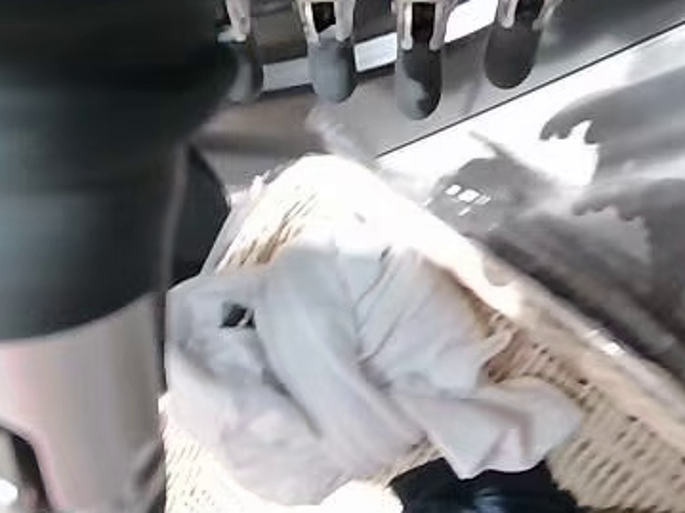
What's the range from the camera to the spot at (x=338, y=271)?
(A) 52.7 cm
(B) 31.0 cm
(B)
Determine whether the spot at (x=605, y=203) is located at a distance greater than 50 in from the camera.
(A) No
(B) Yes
(A)
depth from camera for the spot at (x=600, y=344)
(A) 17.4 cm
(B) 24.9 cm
(B)
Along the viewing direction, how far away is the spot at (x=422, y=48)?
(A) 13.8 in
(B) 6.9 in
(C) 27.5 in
(B)
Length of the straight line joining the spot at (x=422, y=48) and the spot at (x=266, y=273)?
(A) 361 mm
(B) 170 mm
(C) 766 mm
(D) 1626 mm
(B)
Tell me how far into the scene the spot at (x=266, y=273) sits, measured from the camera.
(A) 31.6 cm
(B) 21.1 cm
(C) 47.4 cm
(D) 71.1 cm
(A)
